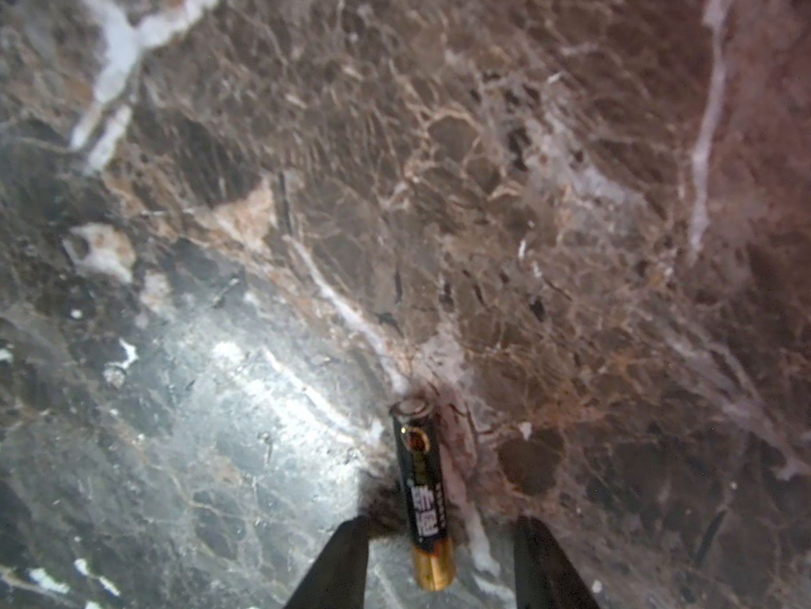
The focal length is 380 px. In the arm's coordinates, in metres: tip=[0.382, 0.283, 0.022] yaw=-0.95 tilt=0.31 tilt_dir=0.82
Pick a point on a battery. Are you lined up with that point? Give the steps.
Battery: pixel (414, 414)
Spot straight below the gripper: (433, 542)
Gap right in the picture ≈ -0.005 m
Gap up in the picture ≈ 0.033 m
Picture right, in the arm's axes = (cos(yaw), sin(yaw)) = (cos(-0.95), sin(-0.95)) = (0.582, -0.813)
Picture up, in the arm's axes = (-sin(yaw), cos(yaw)) = (0.813, 0.582)
Move = gap right · picture right + gap up · picture up = -0.005 · (0.582, -0.813) + 0.033 · (0.813, 0.582) = (0.024, 0.023) m
Goal = tip + move = (0.382, 0.283) + (0.024, 0.023) = (0.406, 0.306) m
Length of the move = √(0.024² + 0.023²) = 0.033 m
Lined up (within 0.02 m)? 0.033 ≥ 0.02, so no
